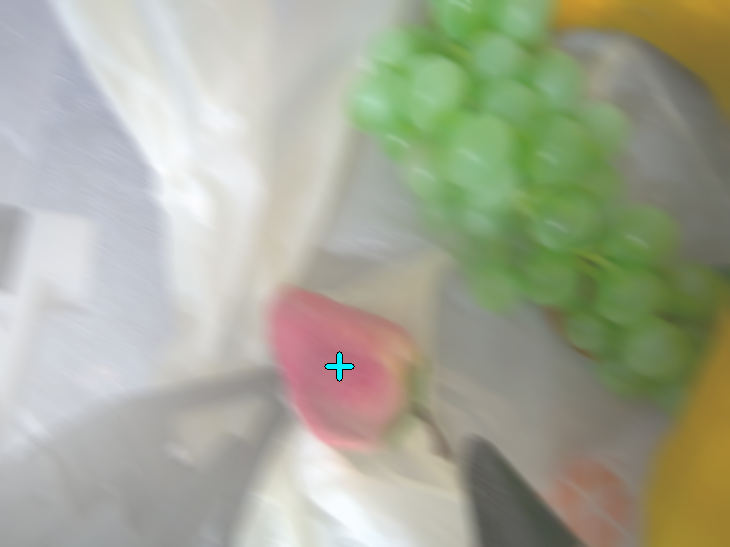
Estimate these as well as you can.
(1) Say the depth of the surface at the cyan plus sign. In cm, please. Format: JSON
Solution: {"result_cm": 12.9}
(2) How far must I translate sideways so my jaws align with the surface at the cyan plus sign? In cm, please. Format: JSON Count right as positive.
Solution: {"right_cm": -0.6}
